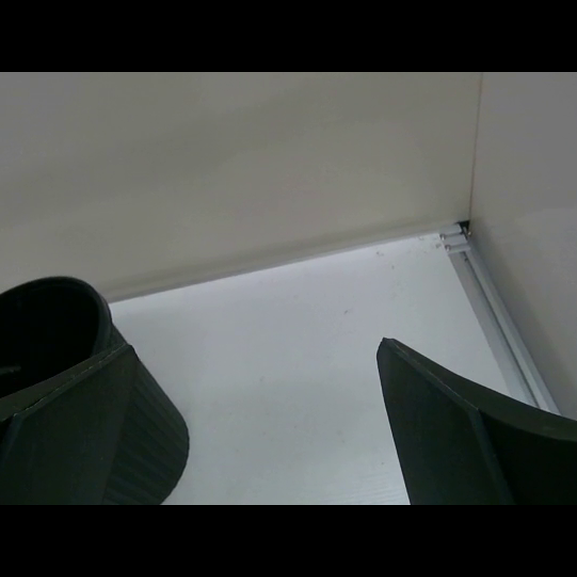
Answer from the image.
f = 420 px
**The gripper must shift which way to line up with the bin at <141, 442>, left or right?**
left

